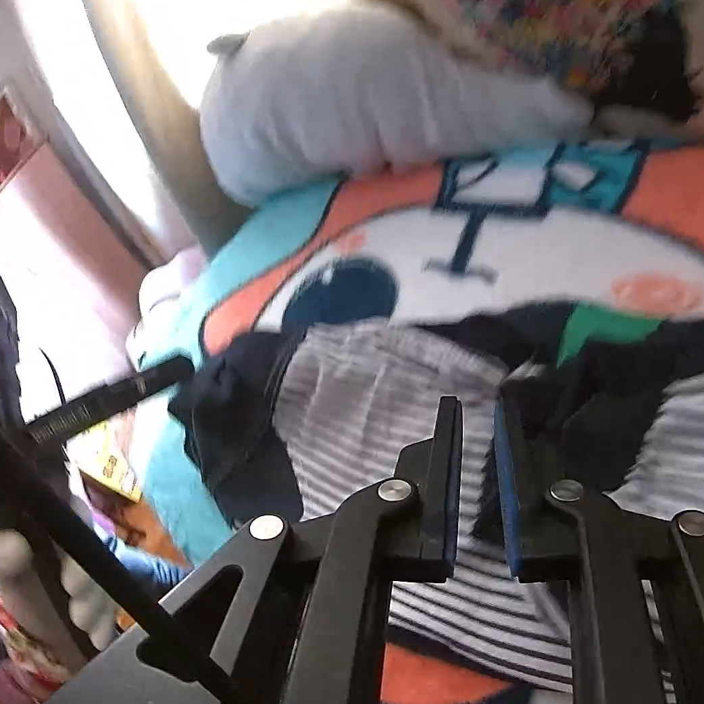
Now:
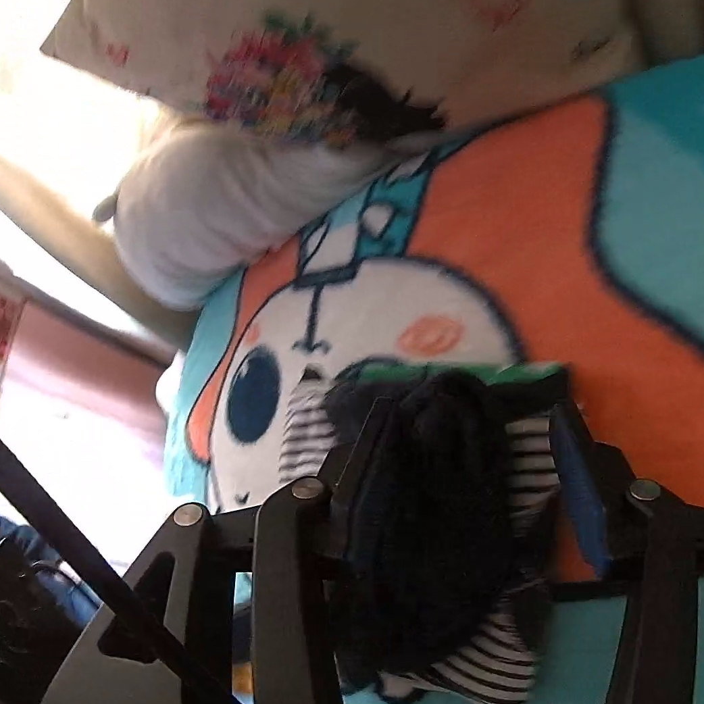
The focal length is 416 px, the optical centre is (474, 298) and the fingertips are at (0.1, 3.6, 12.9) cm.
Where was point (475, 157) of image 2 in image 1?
[694, 161]
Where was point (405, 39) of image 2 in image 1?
out of view
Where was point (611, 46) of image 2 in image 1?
out of view
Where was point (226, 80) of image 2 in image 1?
out of view
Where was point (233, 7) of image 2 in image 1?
out of view
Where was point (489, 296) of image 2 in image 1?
out of view
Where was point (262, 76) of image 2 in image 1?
out of view
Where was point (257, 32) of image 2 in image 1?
out of view
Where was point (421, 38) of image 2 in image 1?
out of view
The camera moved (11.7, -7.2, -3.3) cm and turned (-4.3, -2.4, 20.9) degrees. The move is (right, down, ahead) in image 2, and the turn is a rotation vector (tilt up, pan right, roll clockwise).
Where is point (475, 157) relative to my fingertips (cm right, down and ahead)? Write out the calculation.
Match in image 1: (694, 161)
Lens distortion: too large to triangulate
Estimated depth ≈ 26.7 cm
Right of the camera ≈ 0.1 cm
Down from the camera ≈ -9.4 cm
Offset = (right, down, depth) − fingertips = (0.1, -9.4, 26.7) − (0.1, 3.6, 12.9) = (0.0, -13.0, 13.8) cm
Between the fingers? no
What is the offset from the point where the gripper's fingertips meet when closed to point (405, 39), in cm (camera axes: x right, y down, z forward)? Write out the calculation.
Match in image 1: out of view, so can't triangulate
Estimated depth ≈ 18.1 cm
Right of the camera ≈ -3.6 cm
Down from the camera ≈ -13.3 cm
Offset = (right, down, depth) − fingertips = (-3.6, -13.3, 18.1) − (0.1, 3.6, 12.9) = (-3.7, -16.9, 5.2) cm
Between the fingers? no
